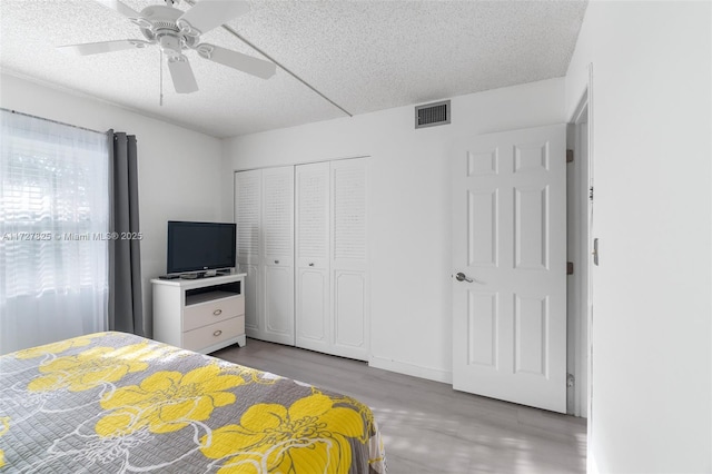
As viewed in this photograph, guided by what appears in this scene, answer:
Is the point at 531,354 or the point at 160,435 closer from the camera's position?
the point at 160,435

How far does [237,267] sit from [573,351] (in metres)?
3.62

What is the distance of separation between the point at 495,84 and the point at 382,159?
1.14m

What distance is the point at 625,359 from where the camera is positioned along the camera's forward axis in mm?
1054

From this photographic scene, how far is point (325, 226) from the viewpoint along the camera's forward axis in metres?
3.47

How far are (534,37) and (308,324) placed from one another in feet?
10.6

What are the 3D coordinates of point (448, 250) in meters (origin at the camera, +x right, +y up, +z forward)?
(0.83, -0.12, 2.81)

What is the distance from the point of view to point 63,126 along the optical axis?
266cm

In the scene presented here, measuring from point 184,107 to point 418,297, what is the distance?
2.91m

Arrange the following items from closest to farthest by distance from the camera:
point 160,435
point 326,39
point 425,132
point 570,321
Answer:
point 160,435 → point 326,39 → point 570,321 → point 425,132

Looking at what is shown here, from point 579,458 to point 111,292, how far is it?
12.5 feet

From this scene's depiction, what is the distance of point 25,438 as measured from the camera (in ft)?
3.34

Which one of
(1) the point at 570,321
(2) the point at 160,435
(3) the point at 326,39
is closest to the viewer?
(2) the point at 160,435

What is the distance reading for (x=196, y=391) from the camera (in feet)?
4.35

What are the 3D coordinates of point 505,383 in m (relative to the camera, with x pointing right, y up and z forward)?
(1.17, -1.14, 2.46)

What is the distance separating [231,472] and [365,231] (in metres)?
2.53

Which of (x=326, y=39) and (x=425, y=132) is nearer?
(x=326, y=39)

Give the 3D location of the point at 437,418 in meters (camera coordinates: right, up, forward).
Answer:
(0.59, -1.30, 2.26)

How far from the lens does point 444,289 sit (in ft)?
9.29

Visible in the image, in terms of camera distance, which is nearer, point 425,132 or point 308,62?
point 308,62

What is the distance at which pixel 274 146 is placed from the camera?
148 inches

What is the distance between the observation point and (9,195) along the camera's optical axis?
2342 millimetres

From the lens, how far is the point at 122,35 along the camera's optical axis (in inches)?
74.9
